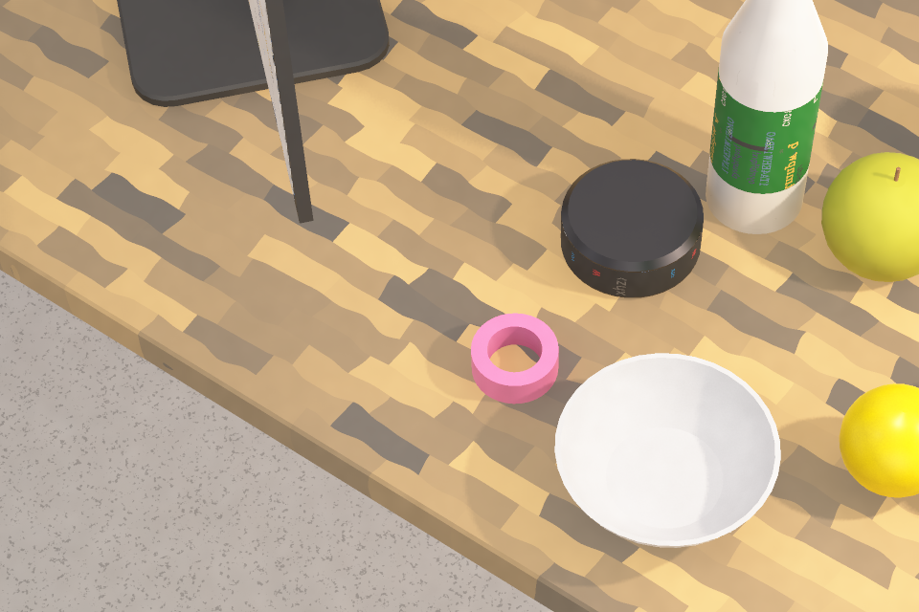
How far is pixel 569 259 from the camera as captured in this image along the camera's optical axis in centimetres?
128.0

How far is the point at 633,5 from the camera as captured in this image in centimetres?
141.4

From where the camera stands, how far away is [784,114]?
121.0 centimetres

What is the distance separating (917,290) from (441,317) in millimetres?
285

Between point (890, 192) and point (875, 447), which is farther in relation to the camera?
point (890, 192)

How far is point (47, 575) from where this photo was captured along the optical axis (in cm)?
223.4

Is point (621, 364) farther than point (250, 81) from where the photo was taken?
No

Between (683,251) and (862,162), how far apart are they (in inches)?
4.61

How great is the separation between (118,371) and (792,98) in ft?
4.340

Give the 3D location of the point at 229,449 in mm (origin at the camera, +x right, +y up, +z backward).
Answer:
(-250, -156, -2316)

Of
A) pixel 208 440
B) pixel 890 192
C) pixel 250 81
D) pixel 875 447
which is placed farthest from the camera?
pixel 208 440

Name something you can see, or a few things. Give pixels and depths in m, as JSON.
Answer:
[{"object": "can", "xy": [631, 228], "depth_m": 1.264}, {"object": "ball", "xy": [884, 440], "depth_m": 1.150}]

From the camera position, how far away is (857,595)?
115.9 centimetres

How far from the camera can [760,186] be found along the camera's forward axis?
49.76 inches

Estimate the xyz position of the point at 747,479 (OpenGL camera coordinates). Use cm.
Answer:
(16.0, -9.7, -118.6)

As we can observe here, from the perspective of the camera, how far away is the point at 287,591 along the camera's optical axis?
2.215 m

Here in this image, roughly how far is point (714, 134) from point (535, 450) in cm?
21.8

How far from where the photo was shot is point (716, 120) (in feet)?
4.101
